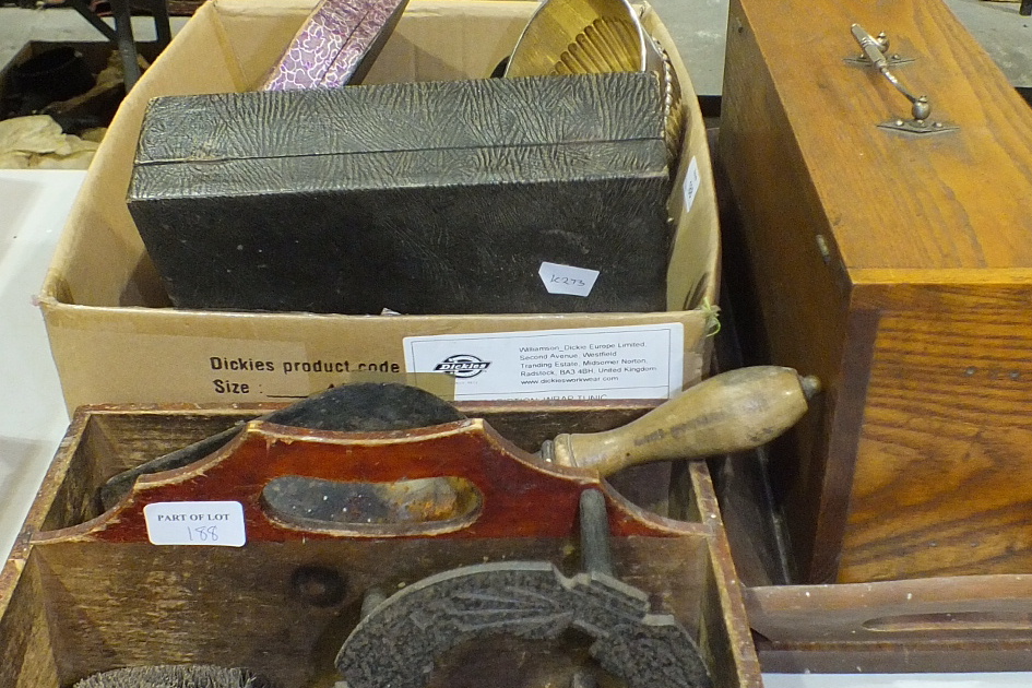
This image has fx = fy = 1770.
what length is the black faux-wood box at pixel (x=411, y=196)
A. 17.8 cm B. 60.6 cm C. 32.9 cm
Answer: C. 32.9 cm
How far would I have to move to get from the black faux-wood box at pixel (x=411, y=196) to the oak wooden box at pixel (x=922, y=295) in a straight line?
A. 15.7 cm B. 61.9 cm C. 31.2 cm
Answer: C. 31.2 cm
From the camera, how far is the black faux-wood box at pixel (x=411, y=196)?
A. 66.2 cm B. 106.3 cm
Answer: B. 106.3 cm
